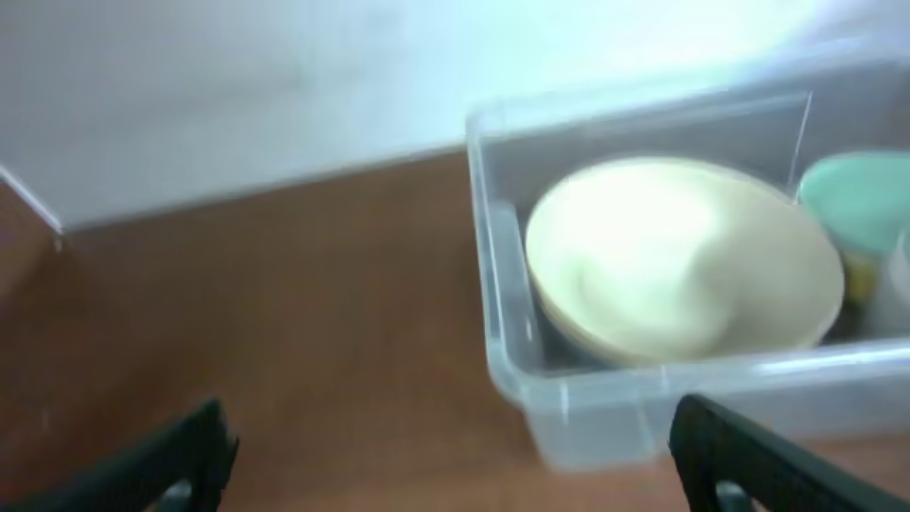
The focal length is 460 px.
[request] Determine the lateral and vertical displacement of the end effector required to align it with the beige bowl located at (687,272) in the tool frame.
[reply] Aligning the claw with the beige bowl located at (687,272) in the gripper frame takes 184 mm right and 100 mm down.
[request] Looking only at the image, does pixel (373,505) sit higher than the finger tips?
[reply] No.
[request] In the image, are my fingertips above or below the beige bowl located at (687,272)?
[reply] The fingertips appear below the beige bowl located at (687,272) in the image.
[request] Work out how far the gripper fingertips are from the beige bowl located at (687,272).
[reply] About 328 mm from the beige bowl located at (687,272).
